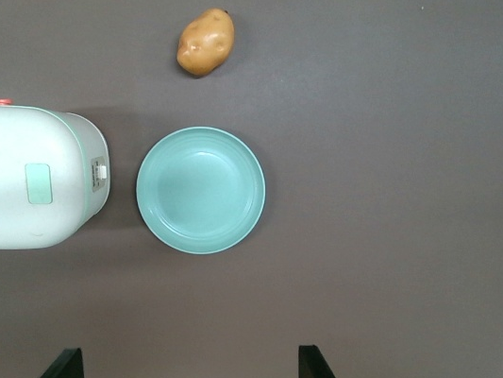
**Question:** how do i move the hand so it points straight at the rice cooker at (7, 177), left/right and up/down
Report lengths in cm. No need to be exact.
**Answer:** Left 22 cm, up 7 cm

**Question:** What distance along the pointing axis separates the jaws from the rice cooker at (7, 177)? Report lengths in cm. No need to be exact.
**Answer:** 24 cm

